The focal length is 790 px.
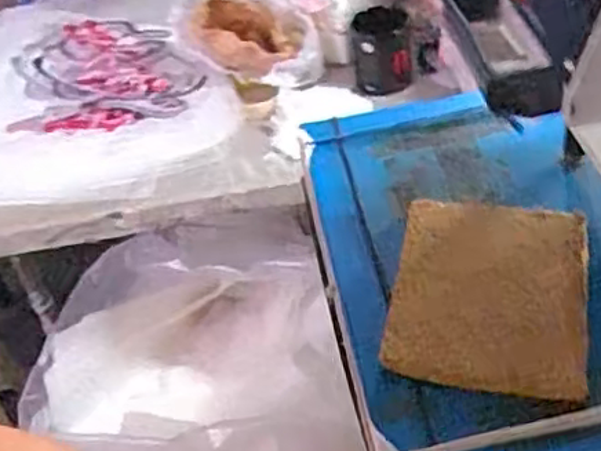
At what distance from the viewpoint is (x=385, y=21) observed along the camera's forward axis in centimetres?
108.2

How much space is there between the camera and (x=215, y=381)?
1254 millimetres

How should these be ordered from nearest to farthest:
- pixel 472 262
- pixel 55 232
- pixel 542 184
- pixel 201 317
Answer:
1. pixel 472 262
2. pixel 542 184
3. pixel 55 232
4. pixel 201 317

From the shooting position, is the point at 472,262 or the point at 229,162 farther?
the point at 229,162

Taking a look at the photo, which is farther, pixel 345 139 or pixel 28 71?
pixel 28 71

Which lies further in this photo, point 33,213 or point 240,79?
point 240,79

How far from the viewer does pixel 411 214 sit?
24.94 inches

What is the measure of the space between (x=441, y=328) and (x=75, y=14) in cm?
102.6

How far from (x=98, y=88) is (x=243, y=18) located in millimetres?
238

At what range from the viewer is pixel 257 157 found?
40.38 inches

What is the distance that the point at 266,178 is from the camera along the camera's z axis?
3.243ft

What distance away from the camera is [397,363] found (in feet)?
1.738

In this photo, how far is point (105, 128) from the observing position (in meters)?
1.113

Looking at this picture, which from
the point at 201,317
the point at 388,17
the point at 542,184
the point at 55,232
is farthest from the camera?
the point at 201,317

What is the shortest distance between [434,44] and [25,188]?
60.8 centimetres

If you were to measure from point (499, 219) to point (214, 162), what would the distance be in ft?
1.639

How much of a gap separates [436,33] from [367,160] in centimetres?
50.6

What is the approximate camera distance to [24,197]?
104.2cm

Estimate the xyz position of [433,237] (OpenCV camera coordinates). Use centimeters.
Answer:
(10.4, 1.0, 61.0)

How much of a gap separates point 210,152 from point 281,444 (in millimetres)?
396

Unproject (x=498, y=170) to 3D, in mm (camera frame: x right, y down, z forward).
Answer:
(174, -48, 681)

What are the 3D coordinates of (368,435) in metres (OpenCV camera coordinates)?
(0.044, 0.134, 0.504)

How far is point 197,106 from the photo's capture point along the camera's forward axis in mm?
1127
